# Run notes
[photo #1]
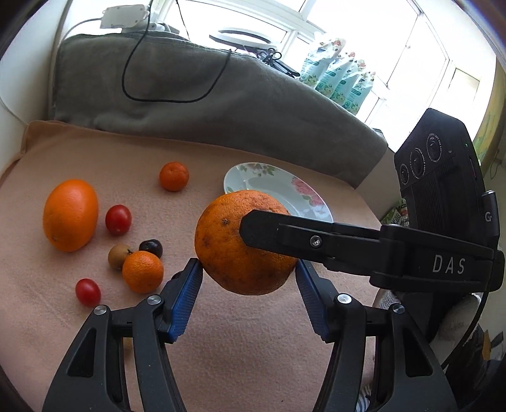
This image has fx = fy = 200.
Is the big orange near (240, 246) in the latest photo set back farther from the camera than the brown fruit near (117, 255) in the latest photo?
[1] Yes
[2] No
2
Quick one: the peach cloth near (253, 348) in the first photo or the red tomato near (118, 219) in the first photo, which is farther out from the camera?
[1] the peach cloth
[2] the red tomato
2
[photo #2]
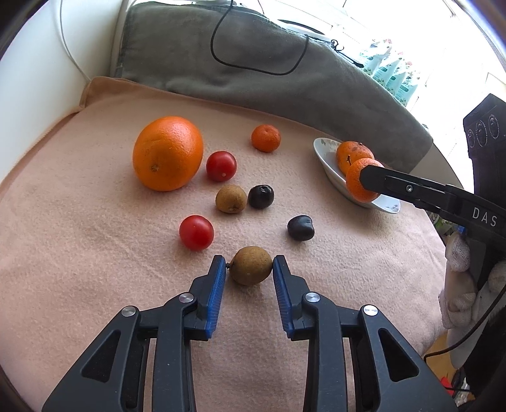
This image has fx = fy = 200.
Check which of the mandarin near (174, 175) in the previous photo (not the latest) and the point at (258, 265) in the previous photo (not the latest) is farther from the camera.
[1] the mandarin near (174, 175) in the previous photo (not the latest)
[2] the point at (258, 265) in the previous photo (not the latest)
1
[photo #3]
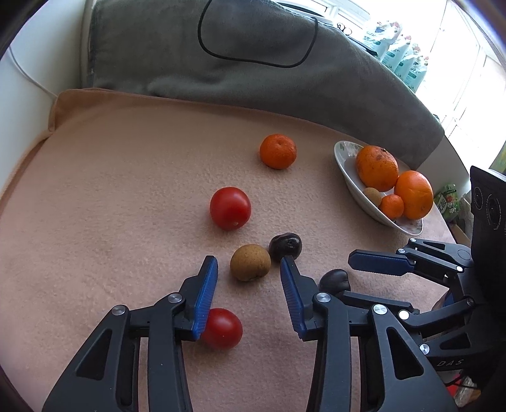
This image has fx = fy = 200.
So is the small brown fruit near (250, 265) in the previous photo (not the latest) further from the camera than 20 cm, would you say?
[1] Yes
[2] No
2
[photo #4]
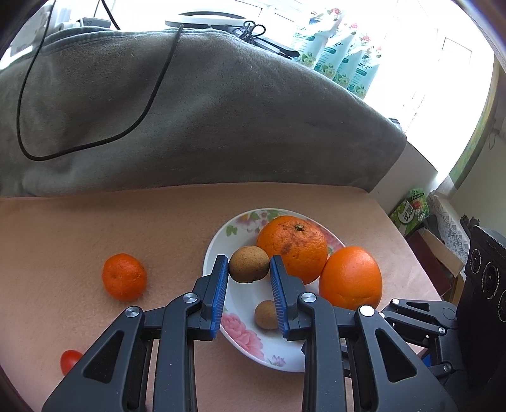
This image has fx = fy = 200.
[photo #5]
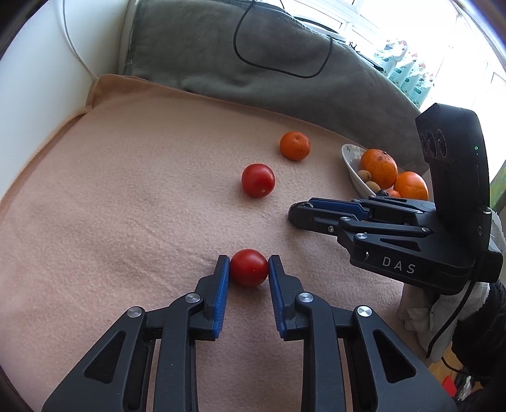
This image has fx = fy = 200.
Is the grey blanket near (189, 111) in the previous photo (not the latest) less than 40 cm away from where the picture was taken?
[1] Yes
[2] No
1
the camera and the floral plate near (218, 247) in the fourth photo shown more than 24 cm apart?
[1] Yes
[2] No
2
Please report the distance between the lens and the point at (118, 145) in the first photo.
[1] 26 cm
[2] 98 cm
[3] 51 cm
1
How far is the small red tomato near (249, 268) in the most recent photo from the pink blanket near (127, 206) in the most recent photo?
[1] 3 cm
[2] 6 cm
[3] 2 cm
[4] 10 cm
4
